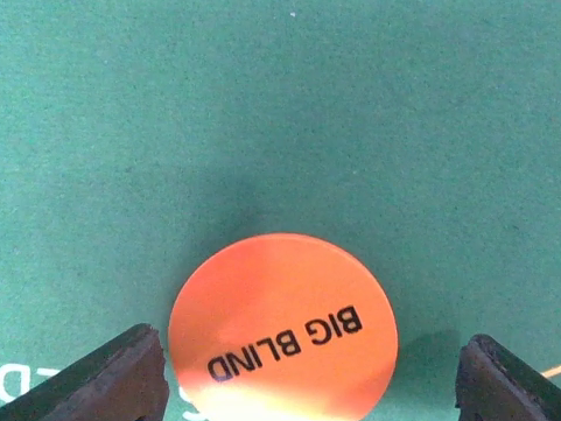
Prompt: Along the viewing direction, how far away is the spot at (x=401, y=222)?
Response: 9.4 cm

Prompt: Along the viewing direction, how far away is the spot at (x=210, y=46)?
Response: 9.0 cm

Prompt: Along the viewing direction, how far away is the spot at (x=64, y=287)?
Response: 10.4 cm

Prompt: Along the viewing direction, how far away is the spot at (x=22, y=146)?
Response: 9.8 cm

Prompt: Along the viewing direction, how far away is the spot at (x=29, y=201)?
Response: 10.1 cm

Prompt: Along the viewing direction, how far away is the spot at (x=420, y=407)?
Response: 10.3 cm

